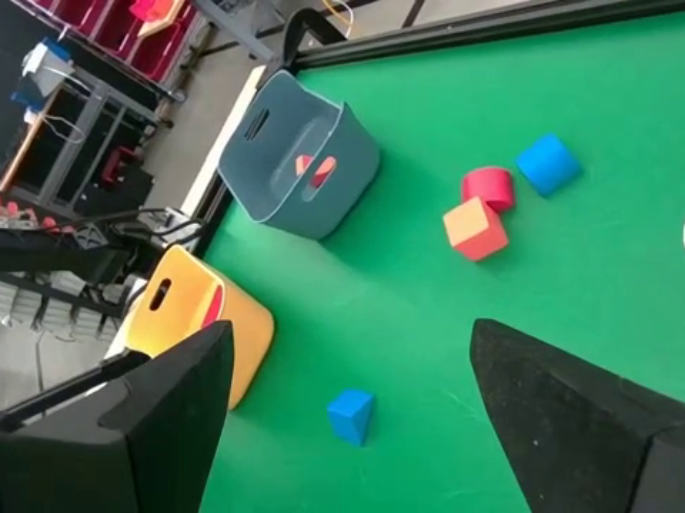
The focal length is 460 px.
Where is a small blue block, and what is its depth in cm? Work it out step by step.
Position in the image: (550, 166)
Edges: (533, 146), (563, 184)
Size in the image = √((563 − 533)² + (184 − 146)²) = 48 px
Physical size ≈ 3.3 cm
Depth = focal length × physical size / size in the image = 460 × 3.3 / 48 = 31.6 cm
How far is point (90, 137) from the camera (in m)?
3.580
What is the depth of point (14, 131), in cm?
350.8
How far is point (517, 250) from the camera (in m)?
0.323
